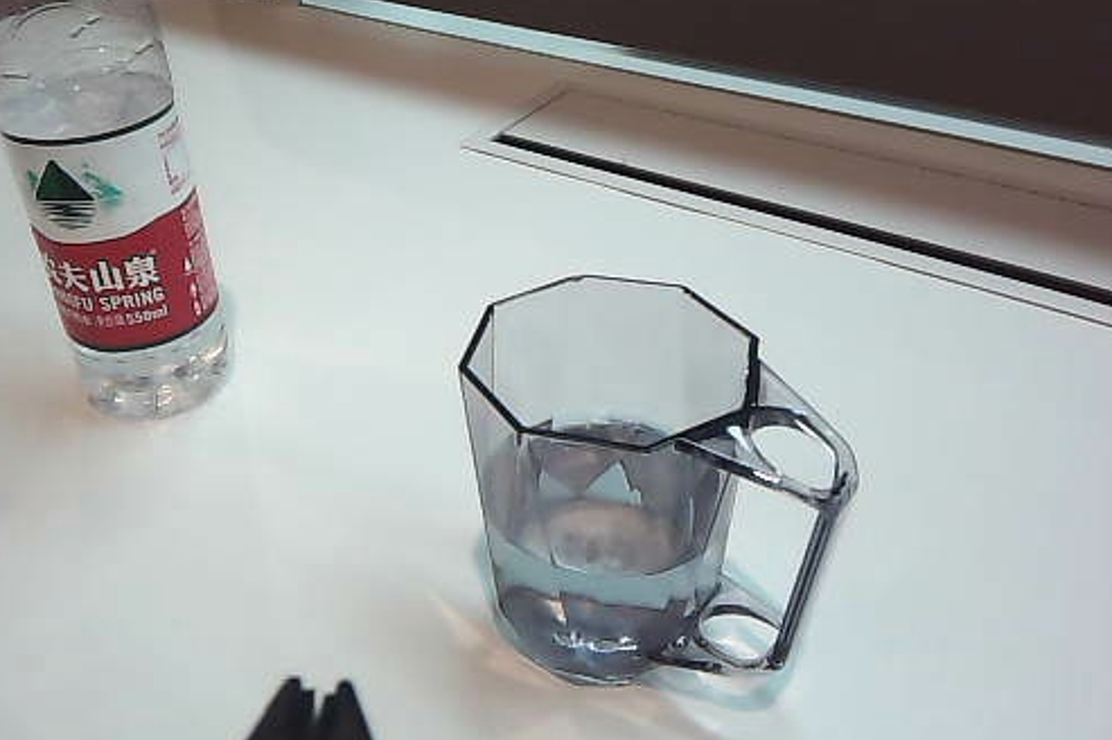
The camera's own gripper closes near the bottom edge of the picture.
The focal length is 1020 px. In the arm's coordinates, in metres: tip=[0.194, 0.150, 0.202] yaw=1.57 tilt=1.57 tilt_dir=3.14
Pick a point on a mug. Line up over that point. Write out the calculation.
Mug: pixel (619, 395)
Going straight down, the gripper lands: below the image
Error right in the image: about 0.067 m
Error up in the image: about 0.208 m
Image right, in the arm's axes = (cos(yaw), sin(yaw)) = (cos(1.57), sin(1.57)) = (0.001, 1.000)
Image up, in the arm's axes = (-sin(yaw), cos(yaw)) = (-1.000, 0.001)
Move = error right * image right + error up * image up = 0.067 * (0.001, 1.000) + 0.208 * (-1.000, 0.001) = (-0.208, 0.067) m
Goal = tip + move = (0.194, 0.150) + (-0.208, 0.067) = (-0.014, 0.217) m
Distance to move = sqrt((-0.208)^2 + 0.067^2) = 0.219 m
Already lined up (within 0.02 m)? 0.219 >= 0.02, so no
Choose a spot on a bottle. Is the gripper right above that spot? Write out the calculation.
Bottle: pixel (68, 37)
Going straight down, the gripper lands: below the image
Error right in the image: about -0.113 m
Error up in the image: about 0.279 m
Image right, in the arm's axes = (cos(yaw), sin(yaw)) = (cos(1.57), sin(1.57)) = (0.001, 1.000)
Image up, in the arm's axes = (-sin(yaw), cos(yaw)) = (-1.000, 0.001)
Move = error right * image right + error up * image up = -0.113 * (0.001, 1.000) + 0.279 * (-1.000, 0.001) = (-0.279, -0.113) m
Goal = tip + move = (0.194, 0.150) + (-0.279, -0.113) = (-0.085, 0.037) m
Distance to move = sqrt((-0.279)^2 + (-0.113)^2) = 0.301 m
Lined up (within 0.02 m)? 0.301 >= 0.02, so no
